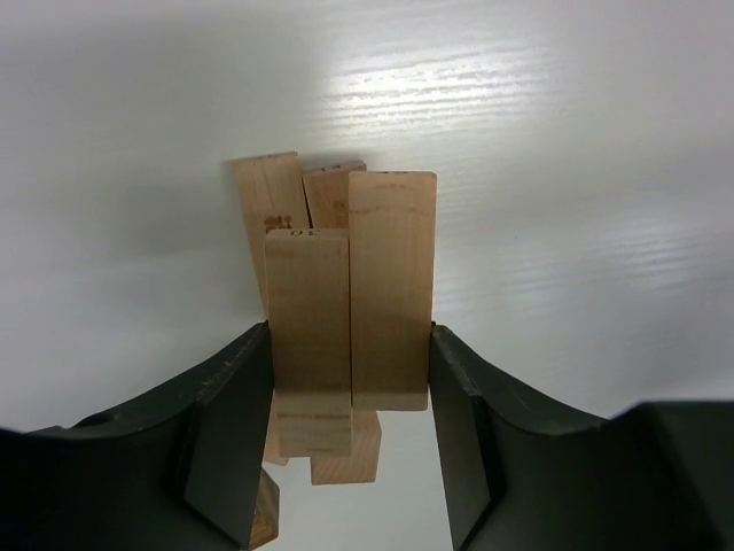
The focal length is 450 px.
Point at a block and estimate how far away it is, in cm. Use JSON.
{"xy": [391, 203], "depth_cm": 12.9}
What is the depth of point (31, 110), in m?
0.157
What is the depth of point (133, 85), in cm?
16.0
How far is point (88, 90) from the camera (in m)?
0.158
